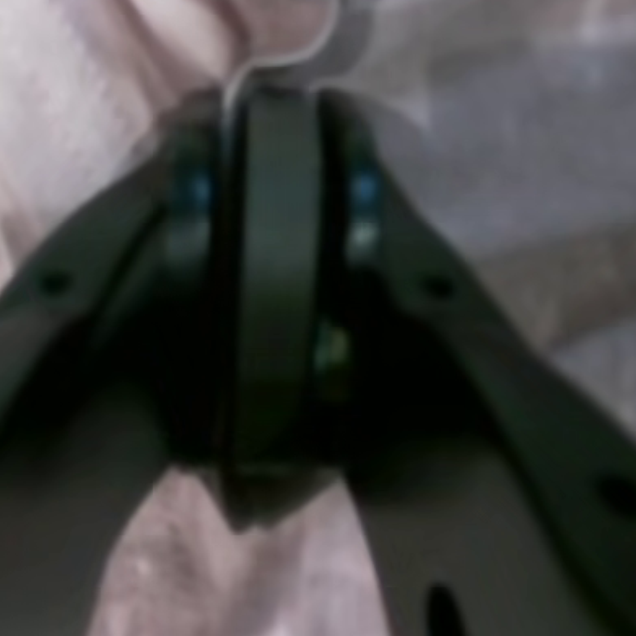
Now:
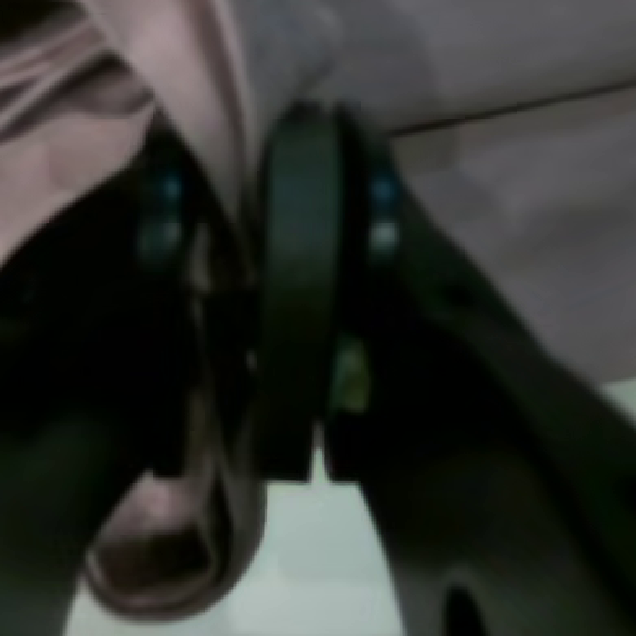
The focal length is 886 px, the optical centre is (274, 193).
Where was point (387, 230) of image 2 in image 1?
on the gripper
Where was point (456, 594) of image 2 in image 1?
on the gripper
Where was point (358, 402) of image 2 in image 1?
on the gripper
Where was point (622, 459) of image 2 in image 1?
on the gripper
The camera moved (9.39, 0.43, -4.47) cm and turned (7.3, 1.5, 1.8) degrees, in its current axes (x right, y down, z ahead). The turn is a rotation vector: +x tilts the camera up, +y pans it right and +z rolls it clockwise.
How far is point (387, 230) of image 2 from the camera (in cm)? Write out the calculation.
In image 1: it moves with the camera, so can't triangulate
Estimated depth ≈ 9.4 cm
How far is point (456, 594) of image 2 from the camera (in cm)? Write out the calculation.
In image 1: it moves with the camera, so can't triangulate
Estimated depth ≈ 7.8 cm
